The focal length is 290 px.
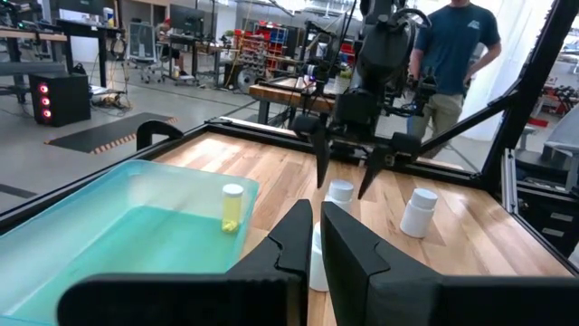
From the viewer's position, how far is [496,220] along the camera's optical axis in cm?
56.9

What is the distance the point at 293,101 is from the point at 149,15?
456.5 centimetres

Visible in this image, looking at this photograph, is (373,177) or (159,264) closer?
(159,264)

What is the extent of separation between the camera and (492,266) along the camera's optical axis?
16.81 inches

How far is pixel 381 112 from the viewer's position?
0.41 m

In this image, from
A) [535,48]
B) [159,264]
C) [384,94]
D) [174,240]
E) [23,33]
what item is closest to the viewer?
[159,264]

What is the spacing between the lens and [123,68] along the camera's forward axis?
5201 mm

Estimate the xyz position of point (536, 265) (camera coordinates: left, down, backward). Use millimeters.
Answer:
(-378, 154, -446)

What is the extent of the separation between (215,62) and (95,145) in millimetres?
3142

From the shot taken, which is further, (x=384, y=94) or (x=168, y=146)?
(x=168, y=146)

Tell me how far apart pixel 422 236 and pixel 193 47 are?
5.41m

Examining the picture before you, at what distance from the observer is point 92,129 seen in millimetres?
3009

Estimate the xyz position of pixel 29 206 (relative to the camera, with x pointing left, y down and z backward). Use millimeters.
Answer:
(324, 50, -358)

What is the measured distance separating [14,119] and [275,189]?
3706 mm

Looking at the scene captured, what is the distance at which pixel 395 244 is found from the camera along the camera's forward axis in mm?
441

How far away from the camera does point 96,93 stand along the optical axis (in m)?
3.65

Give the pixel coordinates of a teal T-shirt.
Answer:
(457, 45)

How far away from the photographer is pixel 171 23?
15.858ft
